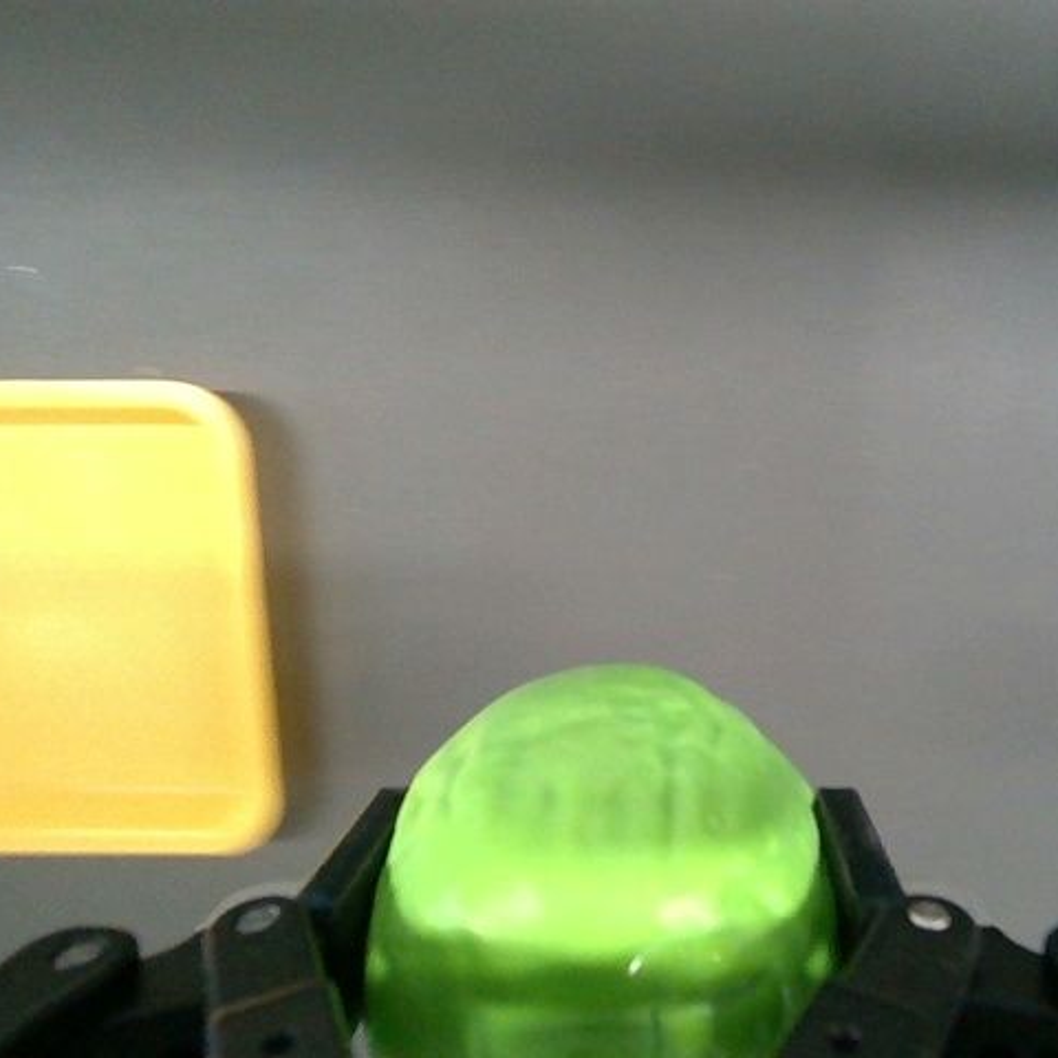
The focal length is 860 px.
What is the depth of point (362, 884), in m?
0.13
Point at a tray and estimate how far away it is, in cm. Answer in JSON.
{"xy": [100, 638], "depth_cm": 48.1}
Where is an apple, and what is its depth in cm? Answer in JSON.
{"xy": [598, 871], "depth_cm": 10.3}
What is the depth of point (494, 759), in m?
0.12
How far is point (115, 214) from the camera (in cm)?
44.5
